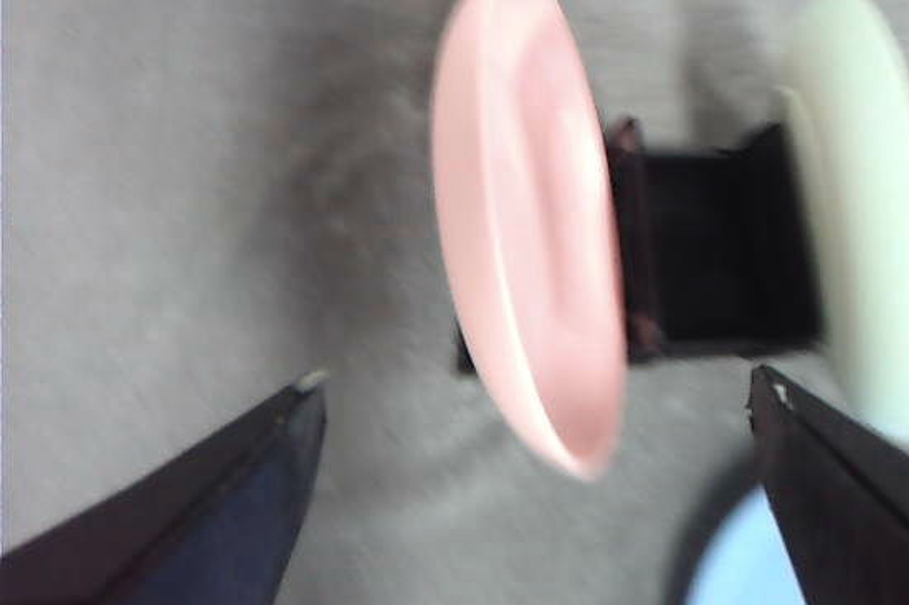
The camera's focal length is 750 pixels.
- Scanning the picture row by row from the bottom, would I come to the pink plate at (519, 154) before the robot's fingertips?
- No.
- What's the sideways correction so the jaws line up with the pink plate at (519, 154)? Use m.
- Should be 0.010 m left.
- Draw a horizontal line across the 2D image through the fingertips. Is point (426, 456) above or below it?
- In the 2D image, point (426, 456) is below the fingertips.
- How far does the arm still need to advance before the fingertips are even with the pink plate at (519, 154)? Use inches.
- 8.1 in ahead.
